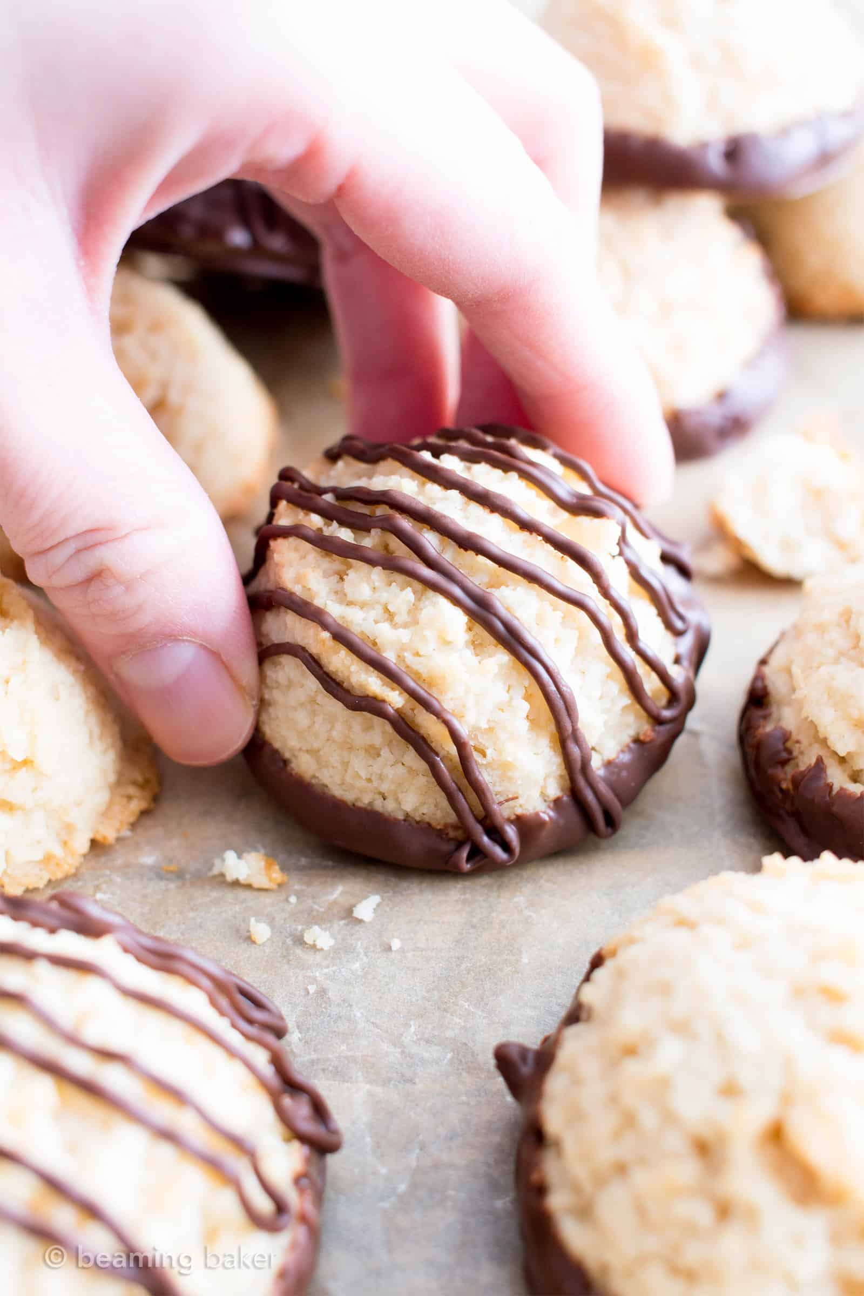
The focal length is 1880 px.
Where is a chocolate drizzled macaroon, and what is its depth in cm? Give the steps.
Position in the image: (464, 648)
Edge pixels: (250, 594), (689, 707)
Size in the image = √((689 − 250)² + (707 − 594)²) = 453 px
Real size ≈ 4.7 cm
Depth = focal length × real size / size in the image = 1880 × 4.7 / 453 = 19.5 cm
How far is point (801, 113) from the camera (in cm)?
25.9
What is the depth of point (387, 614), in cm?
19.1
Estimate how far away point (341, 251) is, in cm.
23.6
